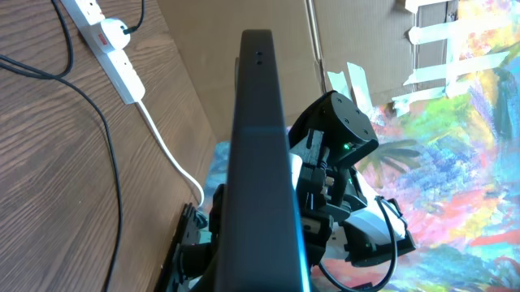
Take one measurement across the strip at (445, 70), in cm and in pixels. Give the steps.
Physical size ≈ 30.8 cm
Endpoints: (407, 78), (503, 59)
Apparent size = sqrt((503 - 407)^2 + (78 - 59)^2) = 98 px
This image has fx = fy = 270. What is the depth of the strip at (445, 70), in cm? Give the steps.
Distance from the camera = focal length * physical size / apparent size = 270 * 30.8 / 98 = 84.9 cm
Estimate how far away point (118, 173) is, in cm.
46.1
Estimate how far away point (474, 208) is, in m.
1.19
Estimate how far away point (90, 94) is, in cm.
44.2
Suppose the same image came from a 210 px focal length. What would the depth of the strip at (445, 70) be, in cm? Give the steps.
Distance from the camera = focal length * physical size / apparent size = 210 * 30.8 / 98 = 66.0 cm
